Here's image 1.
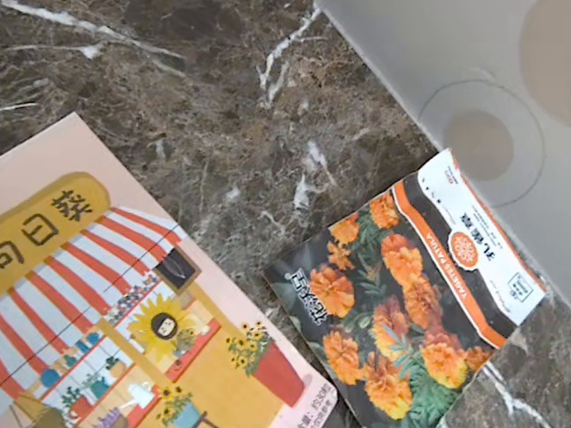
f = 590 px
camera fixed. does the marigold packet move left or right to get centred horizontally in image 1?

left

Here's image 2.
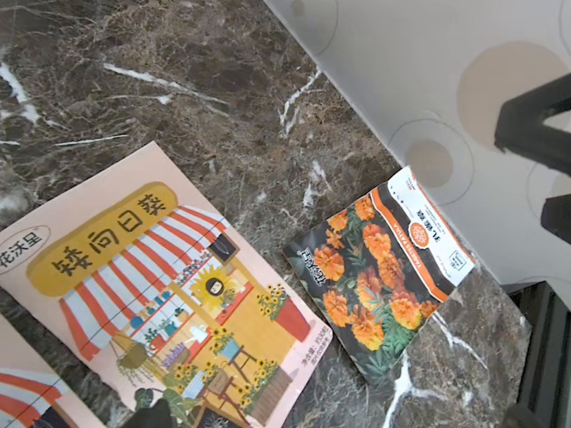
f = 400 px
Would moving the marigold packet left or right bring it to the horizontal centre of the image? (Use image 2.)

left

